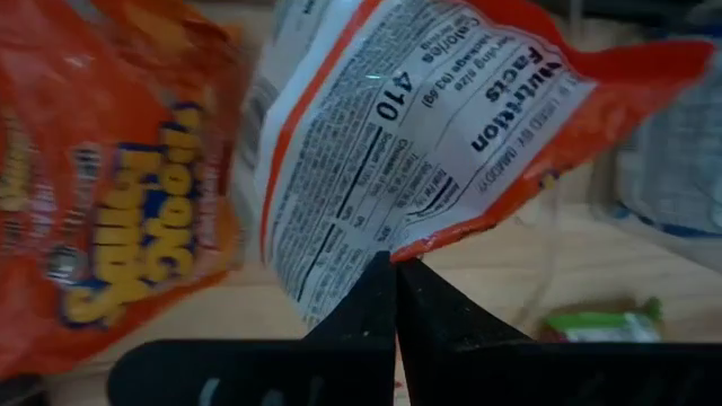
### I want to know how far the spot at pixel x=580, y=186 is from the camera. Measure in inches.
11.0

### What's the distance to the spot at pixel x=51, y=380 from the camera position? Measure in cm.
21.7

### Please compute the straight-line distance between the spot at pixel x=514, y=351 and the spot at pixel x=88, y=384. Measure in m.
0.279

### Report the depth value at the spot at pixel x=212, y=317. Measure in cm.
23.3

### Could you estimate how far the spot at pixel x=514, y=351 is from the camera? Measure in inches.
1.5

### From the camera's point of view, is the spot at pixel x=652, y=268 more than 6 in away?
Yep.

